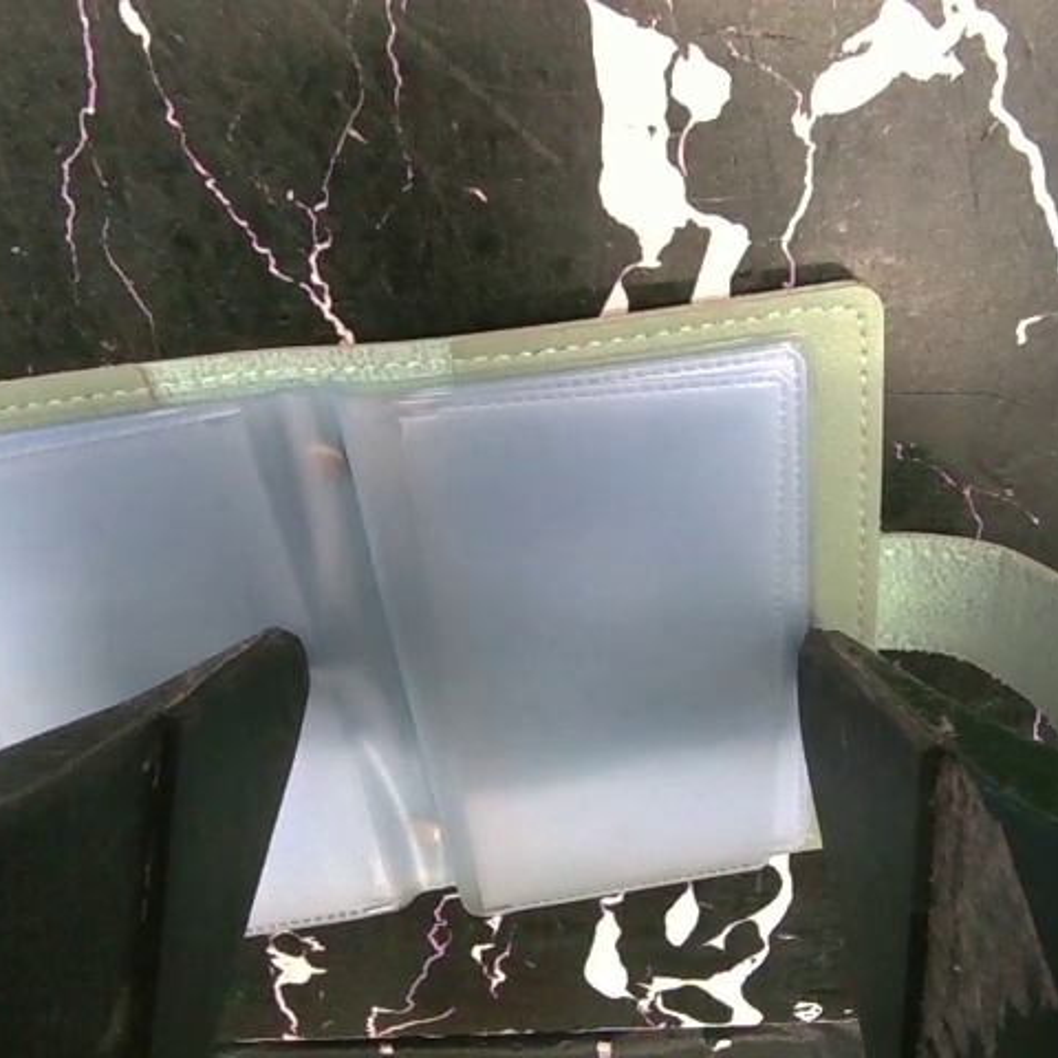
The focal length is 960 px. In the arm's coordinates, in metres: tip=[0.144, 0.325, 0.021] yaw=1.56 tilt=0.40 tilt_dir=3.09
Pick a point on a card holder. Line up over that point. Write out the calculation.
Card holder: at (519, 541)
Where the gripper would land: (544, 643)
Offset right in the image ≈ -0.003 m
Offset up in the image ≈ 0.018 m
Image right, in the arm's axes = (cos(yaw), sin(yaw)) = (cos(1.56), sin(1.56)) = (0.011, 1.000)
Image up, in the arm's axes = (-sin(yaw), cos(yaw)) = (-1.000, 0.011)
Move = offset right * image right + offset up * image up = -0.003 * (0.011, 1.000) + 0.018 * (-1.000, 0.011) = (-0.018, -0.003) m
Target = tip + move = (0.144, 0.325) + (-0.018, -0.003) = (0.126, 0.322) m
Distance to move = sqrt((-0.018)^2 + (-0.003)^2) = 0.018 m
Lined up to begin with (within 0.02 m)? 0.018 < 0.02, so yes
